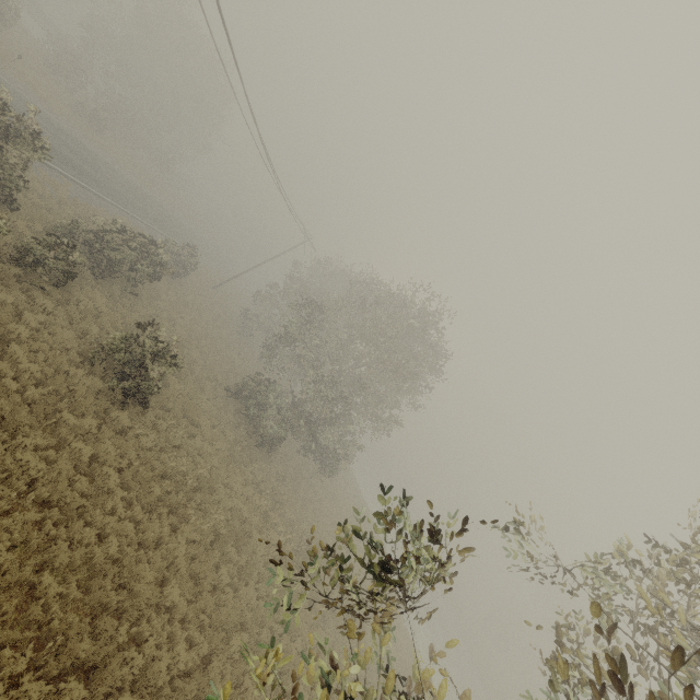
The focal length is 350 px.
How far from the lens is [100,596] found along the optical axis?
8.33 m

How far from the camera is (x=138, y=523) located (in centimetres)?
1058

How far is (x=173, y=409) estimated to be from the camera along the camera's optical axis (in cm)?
1595

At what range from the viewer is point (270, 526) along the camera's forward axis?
54.5 ft

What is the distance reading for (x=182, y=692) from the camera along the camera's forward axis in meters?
8.50

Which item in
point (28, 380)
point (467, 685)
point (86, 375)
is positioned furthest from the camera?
point (467, 685)

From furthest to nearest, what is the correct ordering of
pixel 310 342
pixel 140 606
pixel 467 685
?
1. pixel 467 685
2. pixel 310 342
3. pixel 140 606

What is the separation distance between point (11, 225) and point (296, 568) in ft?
62.0

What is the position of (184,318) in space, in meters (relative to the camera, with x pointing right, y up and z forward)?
(-11.25, 2.12, 23.77)

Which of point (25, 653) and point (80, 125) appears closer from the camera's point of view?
point (25, 653)

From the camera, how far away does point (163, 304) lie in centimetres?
2180

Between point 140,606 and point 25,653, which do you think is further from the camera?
point 140,606

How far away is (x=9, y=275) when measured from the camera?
39.1 ft

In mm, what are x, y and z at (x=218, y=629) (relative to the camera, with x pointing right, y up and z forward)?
(-3798, -8053, 10086)

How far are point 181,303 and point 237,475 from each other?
556 inches

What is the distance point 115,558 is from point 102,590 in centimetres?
126

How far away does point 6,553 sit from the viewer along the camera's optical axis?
6832 millimetres

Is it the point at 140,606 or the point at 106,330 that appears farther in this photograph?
the point at 106,330

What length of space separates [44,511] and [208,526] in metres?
5.72

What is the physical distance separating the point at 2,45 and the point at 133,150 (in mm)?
19049

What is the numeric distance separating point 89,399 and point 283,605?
10.2m
